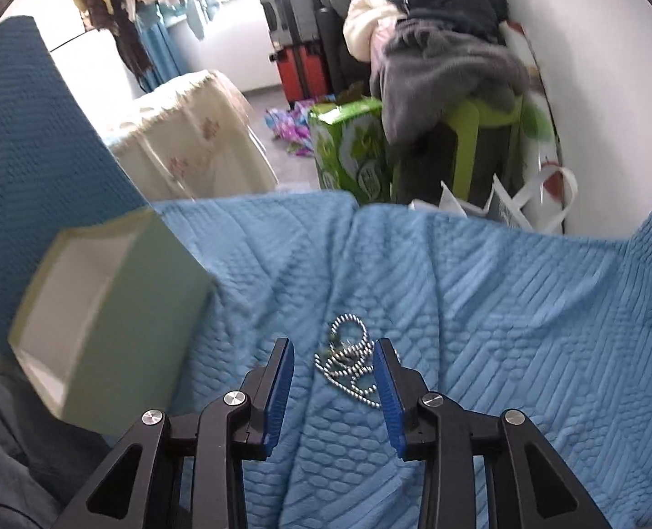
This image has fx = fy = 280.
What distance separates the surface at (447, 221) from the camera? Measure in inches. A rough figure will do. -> Roughly 11 in.
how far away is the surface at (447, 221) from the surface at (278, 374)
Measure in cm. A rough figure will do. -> About 24 cm.
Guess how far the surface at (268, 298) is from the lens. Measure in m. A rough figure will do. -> The depth is 0.25 m.
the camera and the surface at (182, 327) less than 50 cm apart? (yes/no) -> yes
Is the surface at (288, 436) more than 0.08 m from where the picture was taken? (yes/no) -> yes
